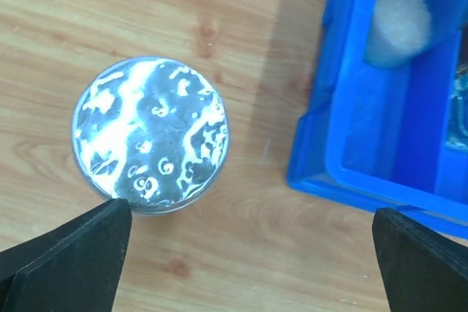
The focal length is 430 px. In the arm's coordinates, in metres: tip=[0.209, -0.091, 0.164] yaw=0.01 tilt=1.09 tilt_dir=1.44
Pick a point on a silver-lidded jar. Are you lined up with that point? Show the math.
Silver-lidded jar: pixel (149, 133)
Spot straight below the gripper: (192, 230)
Gap right in the image ≈ -0.036 m
Gap up in the image ≈ 0.028 m
Image right, in the arm's axes = (cos(yaw), sin(yaw)) = (cos(0.01), sin(0.01)) = (1.000, 0.010)
Image up, in the arm's axes = (-sin(yaw), cos(yaw)) = (-0.010, 1.000)
Move = gap right * image right + gap up * image up = -0.036 * (1.000, 0.010) + 0.028 * (-0.010, 1.000) = (-0.036, 0.028) m
Target = tip + move = (0.209, -0.091) + (-0.036, 0.028) = (0.173, -0.063) m
Distance to move = sqrt((-0.036)^2 + 0.028^2) = 0.046 m
Lined up (within 0.02 m)? 0.046 >= 0.02, so no
